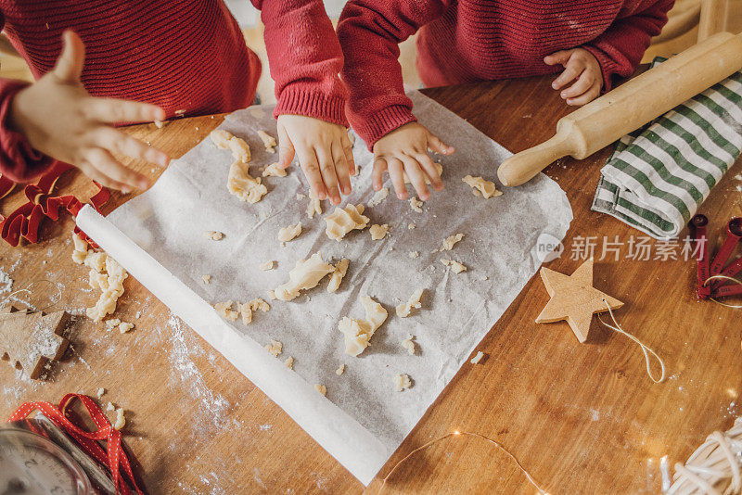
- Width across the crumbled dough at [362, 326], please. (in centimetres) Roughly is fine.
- 3 centimetres
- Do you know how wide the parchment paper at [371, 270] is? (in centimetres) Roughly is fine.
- 34 centimetres
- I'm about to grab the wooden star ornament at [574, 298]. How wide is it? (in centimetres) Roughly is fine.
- 8 centimetres
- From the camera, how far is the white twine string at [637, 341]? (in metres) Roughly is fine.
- 0.58 metres
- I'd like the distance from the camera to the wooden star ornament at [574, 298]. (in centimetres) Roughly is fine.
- 58 centimetres
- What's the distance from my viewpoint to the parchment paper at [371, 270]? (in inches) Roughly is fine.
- 25 inches
